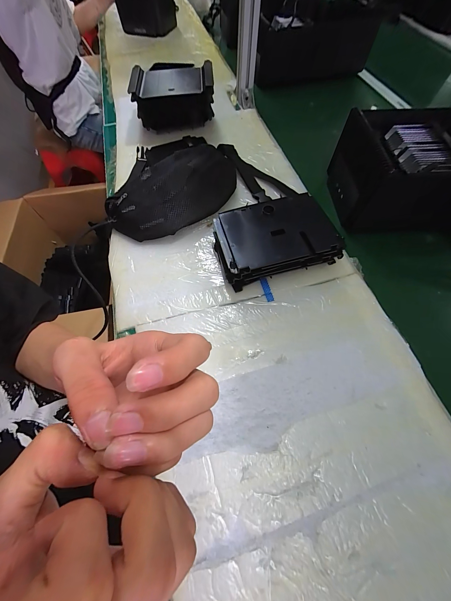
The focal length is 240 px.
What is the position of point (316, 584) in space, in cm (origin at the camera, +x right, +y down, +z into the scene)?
(9.5, 29.6, 24.6)

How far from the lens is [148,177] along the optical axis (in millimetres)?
454

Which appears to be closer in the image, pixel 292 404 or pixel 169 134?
pixel 292 404

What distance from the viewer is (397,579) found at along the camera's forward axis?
0.802 feet

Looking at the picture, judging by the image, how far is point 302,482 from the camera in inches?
11.24

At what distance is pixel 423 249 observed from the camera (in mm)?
467

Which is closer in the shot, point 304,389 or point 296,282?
point 304,389

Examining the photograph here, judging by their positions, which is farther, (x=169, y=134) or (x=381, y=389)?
(x=169, y=134)

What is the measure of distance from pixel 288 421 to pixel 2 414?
0.31 metres

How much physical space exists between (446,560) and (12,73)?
5.775 ft

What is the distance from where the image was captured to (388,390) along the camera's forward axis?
326mm

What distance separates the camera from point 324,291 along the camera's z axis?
0.40m

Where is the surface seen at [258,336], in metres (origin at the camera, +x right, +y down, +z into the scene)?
(0.052, 0.057, 0.370)

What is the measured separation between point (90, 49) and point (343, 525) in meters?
2.85

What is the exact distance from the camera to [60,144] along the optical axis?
111.2 cm

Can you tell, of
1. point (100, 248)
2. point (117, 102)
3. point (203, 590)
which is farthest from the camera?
point (100, 248)

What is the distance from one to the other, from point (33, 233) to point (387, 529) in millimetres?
1494

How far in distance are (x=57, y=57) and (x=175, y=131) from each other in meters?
0.73

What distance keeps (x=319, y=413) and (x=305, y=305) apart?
0.16m

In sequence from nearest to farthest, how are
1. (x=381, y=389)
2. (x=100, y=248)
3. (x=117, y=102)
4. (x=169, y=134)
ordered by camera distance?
(x=381, y=389), (x=169, y=134), (x=117, y=102), (x=100, y=248)

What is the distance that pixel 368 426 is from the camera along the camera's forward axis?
0.31 metres

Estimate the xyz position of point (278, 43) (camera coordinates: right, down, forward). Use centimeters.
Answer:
(15.2, -74.6, 68.2)

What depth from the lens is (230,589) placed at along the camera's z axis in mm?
247
